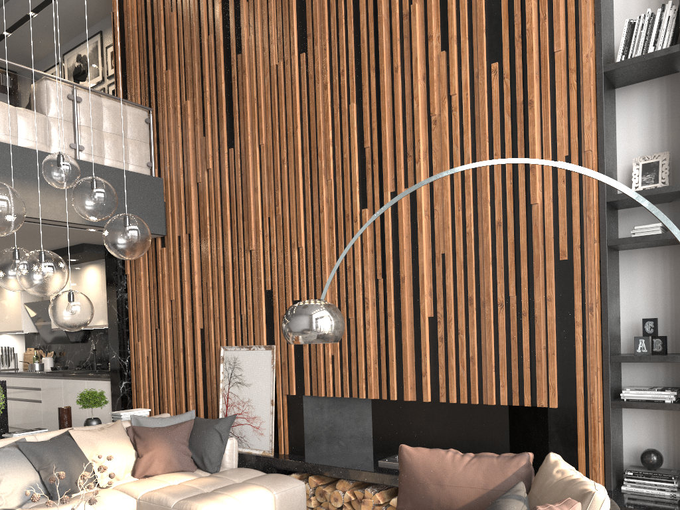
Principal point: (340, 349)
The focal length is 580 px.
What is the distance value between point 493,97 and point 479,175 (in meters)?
0.52

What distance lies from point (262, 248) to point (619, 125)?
9.90 feet

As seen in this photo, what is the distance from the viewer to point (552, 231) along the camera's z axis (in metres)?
3.75

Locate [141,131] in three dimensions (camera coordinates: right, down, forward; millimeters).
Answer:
(-2068, -2265, 6043)

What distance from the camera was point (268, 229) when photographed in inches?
208

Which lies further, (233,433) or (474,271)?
(233,433)

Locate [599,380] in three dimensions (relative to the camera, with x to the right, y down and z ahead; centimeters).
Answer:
(166, 20, 372)

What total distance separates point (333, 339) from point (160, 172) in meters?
4.28

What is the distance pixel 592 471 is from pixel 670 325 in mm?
1104

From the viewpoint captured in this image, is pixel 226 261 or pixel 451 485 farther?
pixel 226 261

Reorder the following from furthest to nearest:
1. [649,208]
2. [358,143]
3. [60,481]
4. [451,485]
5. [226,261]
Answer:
[226,261]
[358,143]
[60,481]
[451,485]
[649,208]

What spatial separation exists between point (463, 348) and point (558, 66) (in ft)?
6.30

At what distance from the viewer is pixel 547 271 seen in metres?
3.77

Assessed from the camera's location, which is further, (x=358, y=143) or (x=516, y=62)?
(x=358, y=143)

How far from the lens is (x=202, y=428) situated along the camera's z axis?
5.21m

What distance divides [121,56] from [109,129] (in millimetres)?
1393

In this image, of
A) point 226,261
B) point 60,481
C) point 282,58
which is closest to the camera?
point 60,481

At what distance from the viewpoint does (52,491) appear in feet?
14.1

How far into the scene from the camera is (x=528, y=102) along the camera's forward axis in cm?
378

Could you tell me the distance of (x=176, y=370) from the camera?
6182mm

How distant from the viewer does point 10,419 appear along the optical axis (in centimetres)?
838

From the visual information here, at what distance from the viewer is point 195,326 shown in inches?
233

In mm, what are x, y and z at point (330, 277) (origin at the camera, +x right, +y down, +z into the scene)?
(-48, -359, 2912)
